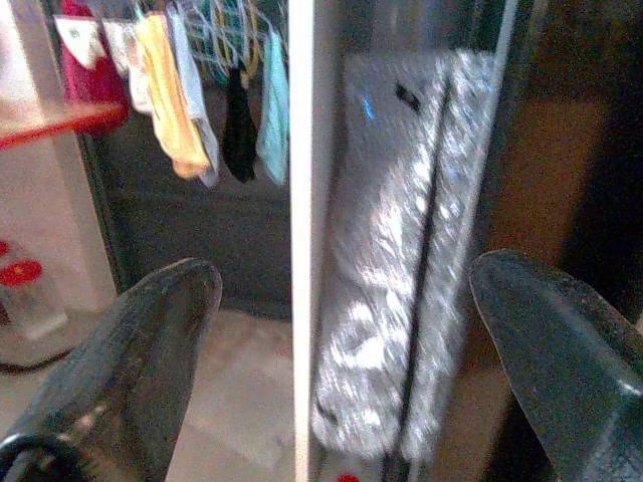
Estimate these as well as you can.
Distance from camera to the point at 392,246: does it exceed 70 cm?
no
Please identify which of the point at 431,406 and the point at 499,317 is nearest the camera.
That would be the point at 499,317.
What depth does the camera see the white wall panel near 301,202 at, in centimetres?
Somewhere near 38.5 cm.
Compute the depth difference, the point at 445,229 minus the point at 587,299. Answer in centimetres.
26.1 cm more distance.
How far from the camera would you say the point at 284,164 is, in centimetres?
It's 99.5 cm away.
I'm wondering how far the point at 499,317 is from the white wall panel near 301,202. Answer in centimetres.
My estimate is 30.4 cm.
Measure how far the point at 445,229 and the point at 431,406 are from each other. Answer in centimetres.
Straight line: 17.2 cm.
